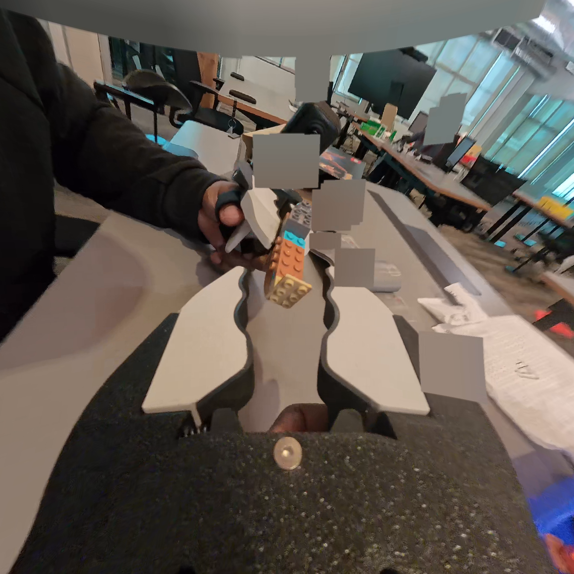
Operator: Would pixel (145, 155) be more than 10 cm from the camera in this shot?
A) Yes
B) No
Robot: A)
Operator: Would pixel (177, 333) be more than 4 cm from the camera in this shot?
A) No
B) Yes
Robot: B)
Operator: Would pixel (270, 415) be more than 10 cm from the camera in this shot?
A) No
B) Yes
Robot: B)
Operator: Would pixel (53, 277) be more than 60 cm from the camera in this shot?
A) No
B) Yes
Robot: A)
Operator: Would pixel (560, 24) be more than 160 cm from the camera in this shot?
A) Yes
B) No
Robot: A)
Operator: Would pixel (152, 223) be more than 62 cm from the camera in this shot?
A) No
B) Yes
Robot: A)
